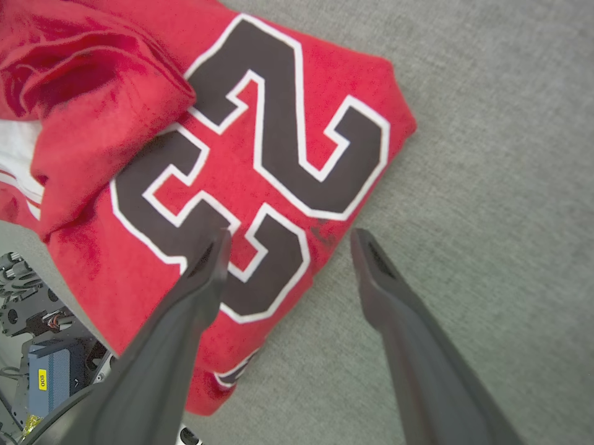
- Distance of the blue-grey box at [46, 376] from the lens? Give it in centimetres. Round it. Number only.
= 43
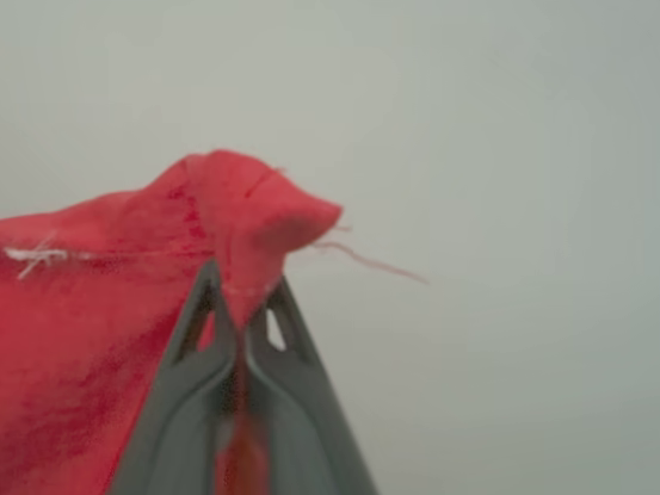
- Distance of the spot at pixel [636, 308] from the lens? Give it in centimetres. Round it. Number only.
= 34
